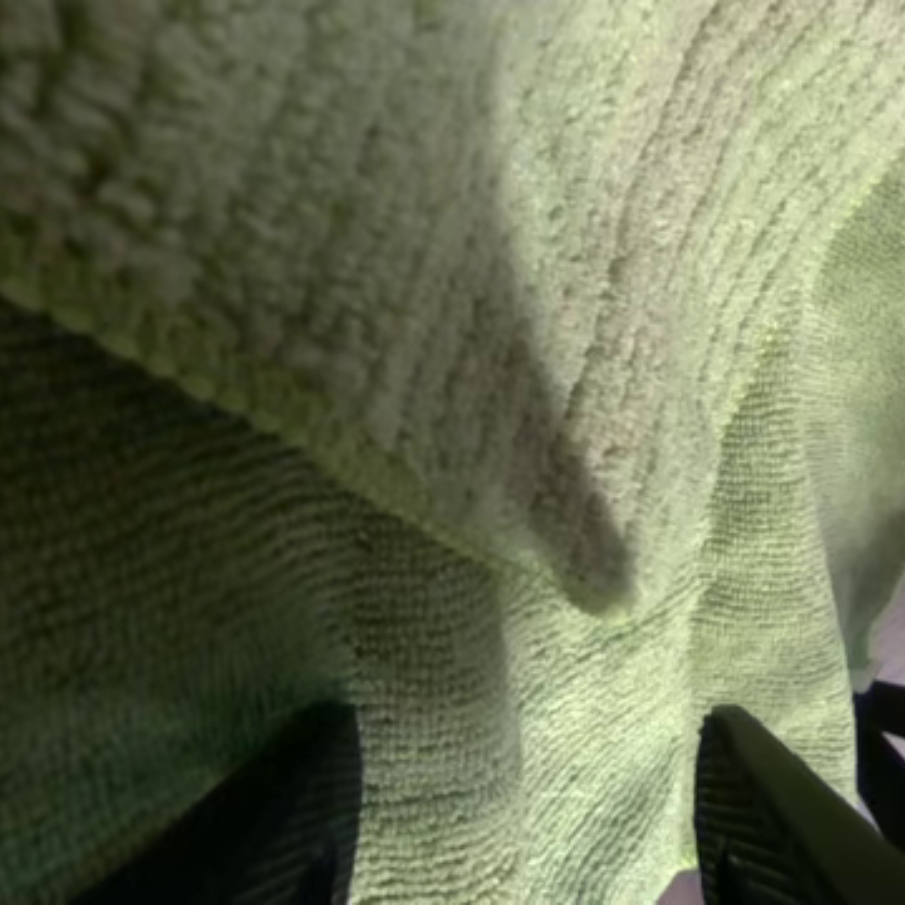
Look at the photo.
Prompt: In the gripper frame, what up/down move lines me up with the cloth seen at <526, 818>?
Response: 2.9cm down

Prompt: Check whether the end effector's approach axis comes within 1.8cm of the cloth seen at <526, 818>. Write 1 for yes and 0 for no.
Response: 0

